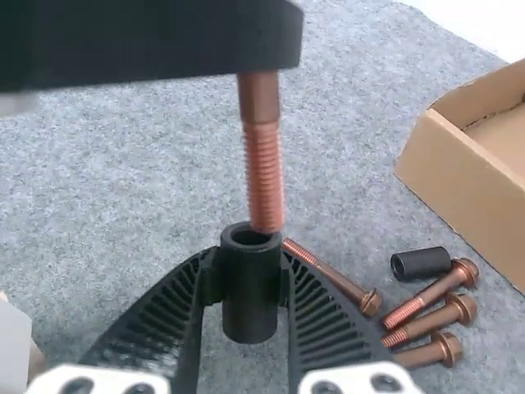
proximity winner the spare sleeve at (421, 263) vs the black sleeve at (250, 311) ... The black sleeve.
